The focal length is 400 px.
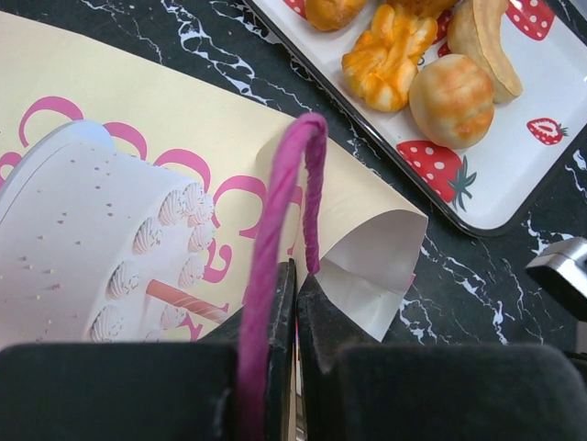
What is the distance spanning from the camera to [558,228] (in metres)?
0.386

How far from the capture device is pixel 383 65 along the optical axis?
0.350 meters

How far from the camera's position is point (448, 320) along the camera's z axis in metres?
0.346

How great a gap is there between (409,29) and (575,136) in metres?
0.206

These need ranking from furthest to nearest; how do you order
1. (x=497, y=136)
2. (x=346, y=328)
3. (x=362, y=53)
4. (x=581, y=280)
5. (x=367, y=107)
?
(x=497, y=136) → (x=367, y=107) → (x=362, y=53) → (x=581, y=280) → (x=346, y=328)

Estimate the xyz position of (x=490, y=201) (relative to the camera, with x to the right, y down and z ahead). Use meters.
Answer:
(0.186, -0.018, 0.371)

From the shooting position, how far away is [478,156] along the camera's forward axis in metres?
0.379

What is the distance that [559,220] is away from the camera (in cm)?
38.7

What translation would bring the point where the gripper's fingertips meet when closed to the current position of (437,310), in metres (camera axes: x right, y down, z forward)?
(0.127, 0.059, 0.196)

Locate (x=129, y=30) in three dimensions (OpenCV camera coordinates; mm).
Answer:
(-140, -162, 341)

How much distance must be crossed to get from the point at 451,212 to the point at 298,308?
0.285 meters

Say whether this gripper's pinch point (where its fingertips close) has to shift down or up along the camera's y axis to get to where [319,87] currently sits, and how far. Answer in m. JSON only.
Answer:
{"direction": "up", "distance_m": 0.142}

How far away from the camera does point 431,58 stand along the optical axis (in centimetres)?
38.9

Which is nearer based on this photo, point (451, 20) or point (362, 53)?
point (362, 53)

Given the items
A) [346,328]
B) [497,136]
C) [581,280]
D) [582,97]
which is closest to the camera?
[346,328]

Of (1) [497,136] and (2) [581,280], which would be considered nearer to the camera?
(2) [581,280]

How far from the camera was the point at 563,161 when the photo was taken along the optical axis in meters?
0.383

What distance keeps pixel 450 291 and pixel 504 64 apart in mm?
217

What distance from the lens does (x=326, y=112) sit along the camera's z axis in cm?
36.2

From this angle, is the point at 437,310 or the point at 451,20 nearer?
the point at 437,310

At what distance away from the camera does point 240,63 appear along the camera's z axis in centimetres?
35.5

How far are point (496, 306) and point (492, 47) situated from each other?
0.237 metres

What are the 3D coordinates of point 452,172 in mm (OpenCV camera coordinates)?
(150, -45, 370)

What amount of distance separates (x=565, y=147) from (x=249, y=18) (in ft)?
1.096

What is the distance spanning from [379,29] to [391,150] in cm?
10.9

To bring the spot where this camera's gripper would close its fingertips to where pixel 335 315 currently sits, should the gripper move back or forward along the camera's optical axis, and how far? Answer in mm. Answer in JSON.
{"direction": "back", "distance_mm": 56}

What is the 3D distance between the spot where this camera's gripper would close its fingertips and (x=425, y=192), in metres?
0.236
